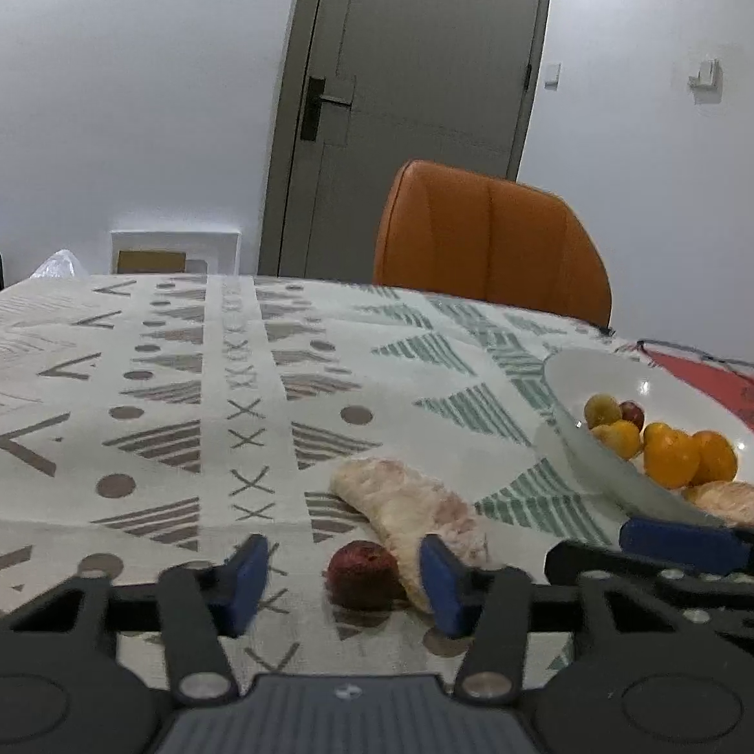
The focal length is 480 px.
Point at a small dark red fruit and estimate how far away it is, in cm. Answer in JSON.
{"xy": [363, 581], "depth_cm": 16.2}
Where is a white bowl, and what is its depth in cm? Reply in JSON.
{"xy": [571, 374], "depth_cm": 31.5}
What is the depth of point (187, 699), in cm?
5.6
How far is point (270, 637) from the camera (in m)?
0.152
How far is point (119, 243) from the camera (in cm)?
141.4
